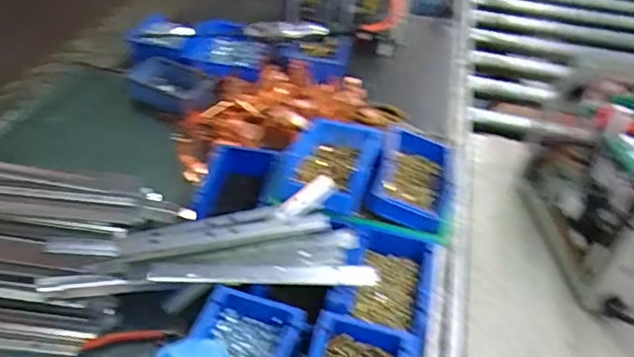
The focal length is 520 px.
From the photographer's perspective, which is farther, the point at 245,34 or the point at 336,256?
the point at 245,34

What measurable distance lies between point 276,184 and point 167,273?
0.650 feet

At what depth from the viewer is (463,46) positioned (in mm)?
1415

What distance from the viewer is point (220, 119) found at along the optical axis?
3.055 feet

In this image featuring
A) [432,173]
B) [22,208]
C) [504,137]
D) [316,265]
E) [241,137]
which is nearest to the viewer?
[316,265]

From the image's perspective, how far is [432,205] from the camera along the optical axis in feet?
2.342

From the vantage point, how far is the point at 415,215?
2.253 feet

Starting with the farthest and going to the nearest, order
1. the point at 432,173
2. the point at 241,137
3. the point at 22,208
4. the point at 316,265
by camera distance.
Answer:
the point at 241,137
the point at 432,173
the point at 22,208
the point at 316,265

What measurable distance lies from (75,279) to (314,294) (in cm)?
28.1

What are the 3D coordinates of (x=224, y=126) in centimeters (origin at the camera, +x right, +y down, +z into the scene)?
(-16.1, -9.0, 91.5)

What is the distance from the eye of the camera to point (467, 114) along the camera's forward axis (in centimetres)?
113.1

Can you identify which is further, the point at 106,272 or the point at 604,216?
the point at 604,216

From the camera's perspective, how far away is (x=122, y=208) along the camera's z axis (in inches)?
26.66

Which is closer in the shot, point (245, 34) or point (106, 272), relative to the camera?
point (106, 272)

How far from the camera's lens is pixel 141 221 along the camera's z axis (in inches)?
26.83

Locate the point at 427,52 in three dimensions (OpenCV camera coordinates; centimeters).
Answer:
(27.3, -30.8, 131.2)

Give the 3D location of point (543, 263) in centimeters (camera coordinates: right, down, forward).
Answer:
(33.3, 12.5, 76.0)

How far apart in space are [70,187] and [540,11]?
1.602 meters

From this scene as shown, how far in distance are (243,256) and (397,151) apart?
28.5cm

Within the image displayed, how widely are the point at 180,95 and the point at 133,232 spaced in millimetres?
386

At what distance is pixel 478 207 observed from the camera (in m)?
0.866

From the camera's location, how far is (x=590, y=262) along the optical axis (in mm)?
705

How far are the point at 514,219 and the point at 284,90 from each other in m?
0.470
